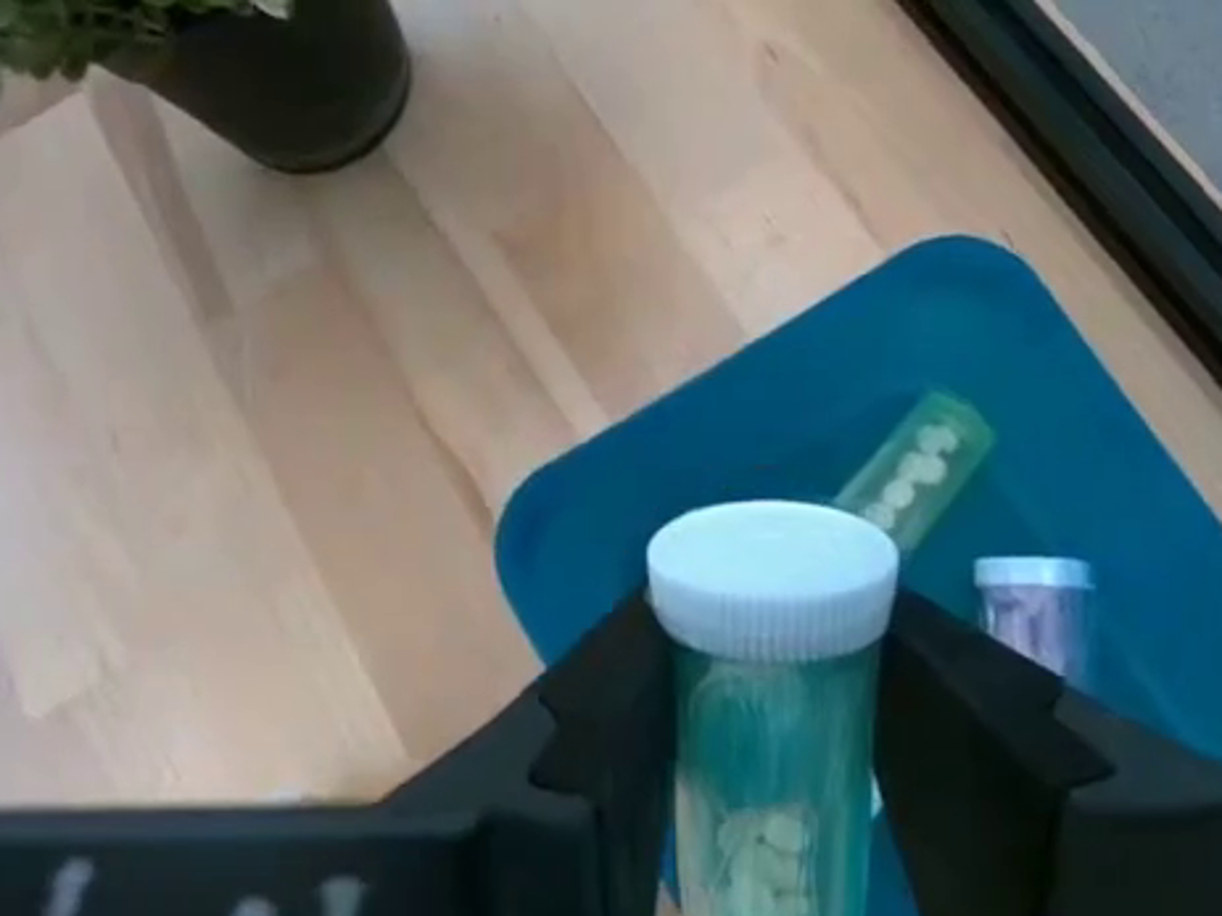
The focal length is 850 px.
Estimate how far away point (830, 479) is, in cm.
22.0
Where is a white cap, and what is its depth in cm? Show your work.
Position in the image: (771, 587)
Opposite edges: (649, 574), (897, 586)
Span in pixels = √((897 − 649)² + (586 − 574)²) = 248 px
True span ≈ 2.6 cm
Distance from the camera = focal length × true span / span in pixels = 850 × 2.6 / 248 = 8.9 cm
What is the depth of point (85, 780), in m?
0.236
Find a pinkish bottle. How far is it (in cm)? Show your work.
Position in the image: (1030, 605)
Opposite edges: (980, 620), (1086, 620)
Span in pixels = 1086 − 980 = 106 px
True span ≈ 2.4 cm
Distance from the camera = focal length × true span / span in pixels = 850 × 2.4 / 106 = 19.2 cm
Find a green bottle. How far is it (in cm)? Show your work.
Position in the image: (914, 473)
Opposite edges: (885, 441), (957, 495)
Span in pixels = √((957 − 885)² + (495 − 441)²) = 90 px
True span ≈ 2.2 cm
Distance from the camera = focal length × true span / span in pixels = 850 × 2.2 / 90 = 20.8 cm
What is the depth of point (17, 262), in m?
0.278
